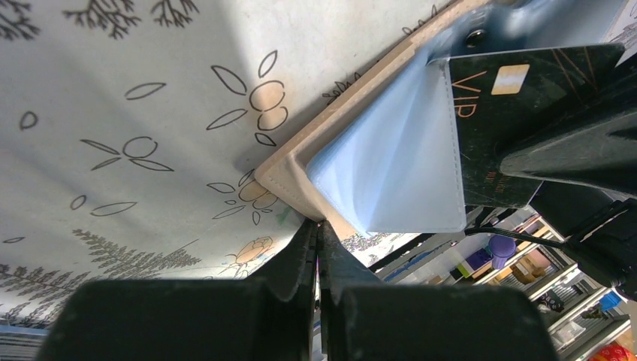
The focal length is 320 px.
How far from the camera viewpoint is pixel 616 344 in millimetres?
2891

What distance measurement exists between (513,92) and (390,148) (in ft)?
0.15

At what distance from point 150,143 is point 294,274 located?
46 mm

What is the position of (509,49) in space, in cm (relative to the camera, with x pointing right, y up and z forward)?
(6.3, 4.5, 10.7)

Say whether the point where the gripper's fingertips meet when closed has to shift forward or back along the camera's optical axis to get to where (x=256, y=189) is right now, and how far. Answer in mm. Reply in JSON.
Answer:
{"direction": "back", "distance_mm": 42}

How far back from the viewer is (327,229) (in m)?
0.13

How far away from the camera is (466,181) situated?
0.14 meters

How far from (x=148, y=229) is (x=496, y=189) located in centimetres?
14.0

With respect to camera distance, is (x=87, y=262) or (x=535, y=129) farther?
(x=535, y=129)

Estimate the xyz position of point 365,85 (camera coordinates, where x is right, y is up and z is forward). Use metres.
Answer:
(0.013, 0.028, 0.091)

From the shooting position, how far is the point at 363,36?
0.08m

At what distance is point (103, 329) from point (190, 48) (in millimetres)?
50

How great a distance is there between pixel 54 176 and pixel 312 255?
0.217 ft

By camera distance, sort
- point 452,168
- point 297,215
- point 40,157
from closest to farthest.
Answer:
point 40,157, point 452,168, point 297,215

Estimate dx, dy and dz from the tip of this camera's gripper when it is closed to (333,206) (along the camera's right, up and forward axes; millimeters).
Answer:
(7, 10, -29)

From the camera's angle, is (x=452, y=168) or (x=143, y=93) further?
(x=452, y=168)

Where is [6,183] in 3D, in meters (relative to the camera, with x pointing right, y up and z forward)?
(-0.061, 0.000, 0.062)

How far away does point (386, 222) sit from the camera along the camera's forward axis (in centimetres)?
13.1

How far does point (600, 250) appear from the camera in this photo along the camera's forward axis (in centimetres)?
31.9

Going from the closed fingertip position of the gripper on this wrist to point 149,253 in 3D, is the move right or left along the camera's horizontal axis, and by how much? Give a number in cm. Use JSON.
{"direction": "left", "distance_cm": 5.3}

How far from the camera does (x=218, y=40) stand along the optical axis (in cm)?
6.3

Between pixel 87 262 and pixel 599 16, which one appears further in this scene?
pixel 599 16

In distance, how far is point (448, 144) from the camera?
113 millimetres

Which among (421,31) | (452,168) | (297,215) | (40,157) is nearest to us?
(40,157)

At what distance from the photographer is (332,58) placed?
0.08 meters

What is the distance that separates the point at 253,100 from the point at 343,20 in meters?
0.03

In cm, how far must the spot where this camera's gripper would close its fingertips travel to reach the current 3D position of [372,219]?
2.8
